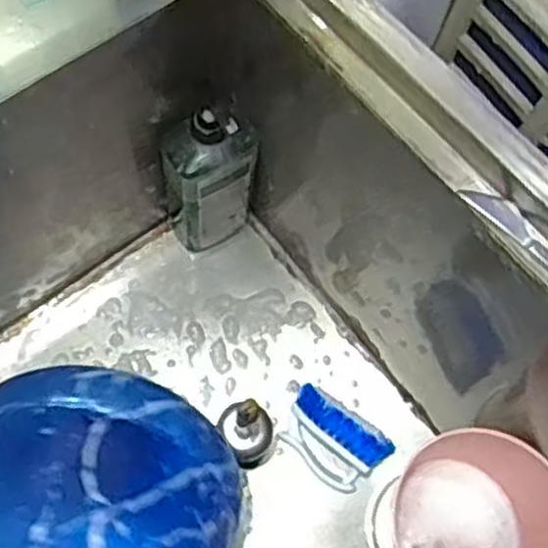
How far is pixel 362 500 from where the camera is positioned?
2.652 feet

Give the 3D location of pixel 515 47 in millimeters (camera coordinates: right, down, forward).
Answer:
(220, -208, 685)

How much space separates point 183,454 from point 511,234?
301 mm

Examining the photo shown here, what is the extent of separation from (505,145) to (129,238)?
1.641ft

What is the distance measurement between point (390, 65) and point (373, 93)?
0.023 m

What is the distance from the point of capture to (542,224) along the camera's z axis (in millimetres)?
496

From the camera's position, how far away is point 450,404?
2.822ft

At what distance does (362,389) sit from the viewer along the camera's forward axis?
33.34 inches

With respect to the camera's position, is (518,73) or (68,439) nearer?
(68,439)

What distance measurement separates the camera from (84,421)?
58.7cm

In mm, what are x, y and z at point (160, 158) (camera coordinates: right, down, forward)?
(-113, -115, 730)

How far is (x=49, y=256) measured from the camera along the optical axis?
0.869 metres

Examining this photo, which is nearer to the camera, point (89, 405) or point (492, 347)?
point (89, 405)

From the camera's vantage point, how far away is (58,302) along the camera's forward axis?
854 mm

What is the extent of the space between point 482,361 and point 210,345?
30.8 cm

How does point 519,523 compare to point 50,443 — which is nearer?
point 50,443

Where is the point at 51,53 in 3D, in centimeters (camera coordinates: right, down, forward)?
(-16.6, -16.4, 53.3)

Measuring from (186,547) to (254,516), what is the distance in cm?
25.4

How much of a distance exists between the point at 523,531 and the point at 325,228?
14.80 inches

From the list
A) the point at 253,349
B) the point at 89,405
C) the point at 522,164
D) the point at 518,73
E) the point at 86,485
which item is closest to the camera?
the point at 522,164

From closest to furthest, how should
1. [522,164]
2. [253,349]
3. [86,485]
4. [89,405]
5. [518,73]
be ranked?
[522,164] → [86,485] → [89,405] → [518,73] → [253,349]

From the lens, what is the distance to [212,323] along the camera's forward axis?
0.863 metres

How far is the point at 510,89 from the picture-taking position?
0.724 metres
